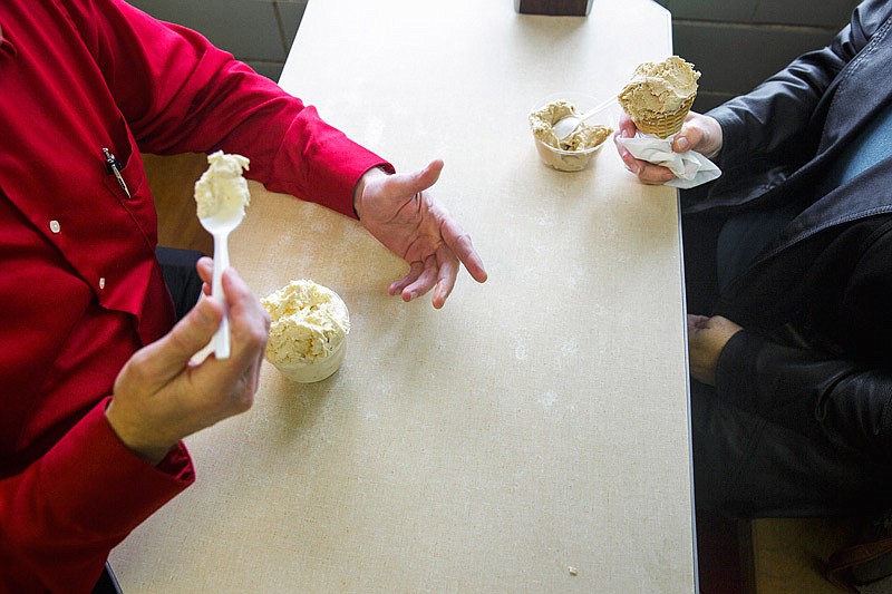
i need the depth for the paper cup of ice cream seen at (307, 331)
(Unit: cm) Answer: 73.4 centimetres
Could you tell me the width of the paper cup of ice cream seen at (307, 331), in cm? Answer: 9.6 centimetres
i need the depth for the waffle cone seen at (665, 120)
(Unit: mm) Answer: 877 millimetres
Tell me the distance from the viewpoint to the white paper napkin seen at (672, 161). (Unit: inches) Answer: 35.1 inches
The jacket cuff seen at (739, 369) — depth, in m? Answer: 0.900 metres
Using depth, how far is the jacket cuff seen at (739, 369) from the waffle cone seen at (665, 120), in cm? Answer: 28.7 centimetres
